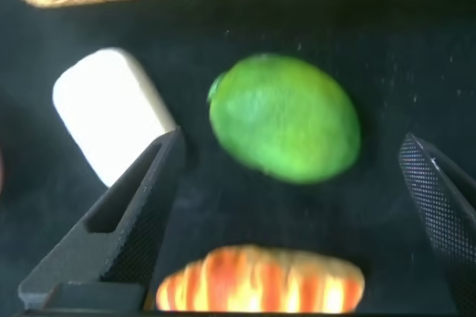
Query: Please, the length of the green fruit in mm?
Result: ~81 mm.
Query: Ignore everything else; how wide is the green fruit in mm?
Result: ~57 mm.
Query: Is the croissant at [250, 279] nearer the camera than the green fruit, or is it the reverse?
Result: The green fruit.
